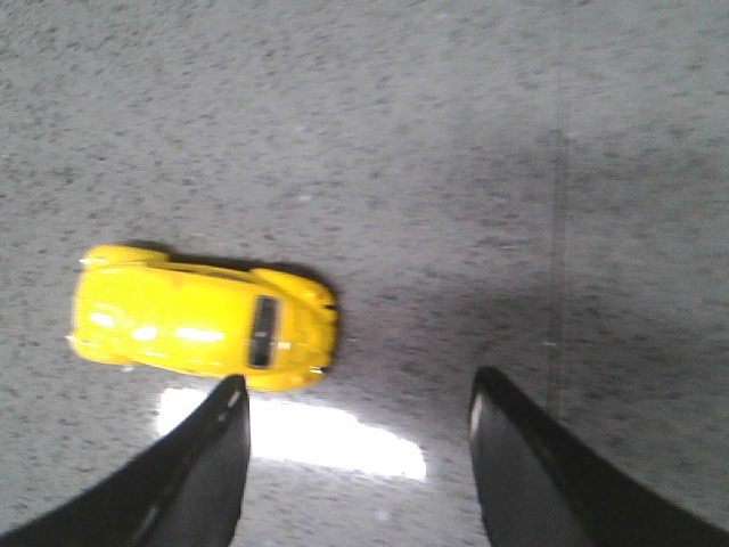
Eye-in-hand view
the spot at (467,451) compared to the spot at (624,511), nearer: The spot at (624,511).
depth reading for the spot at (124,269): 0.22 meters.
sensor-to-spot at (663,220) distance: 0.22 meters.
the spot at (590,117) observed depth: 0.23 meters.
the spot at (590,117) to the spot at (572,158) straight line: 0.02 meters.
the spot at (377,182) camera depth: 0.24 meters.
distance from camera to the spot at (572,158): 0.23 meters.
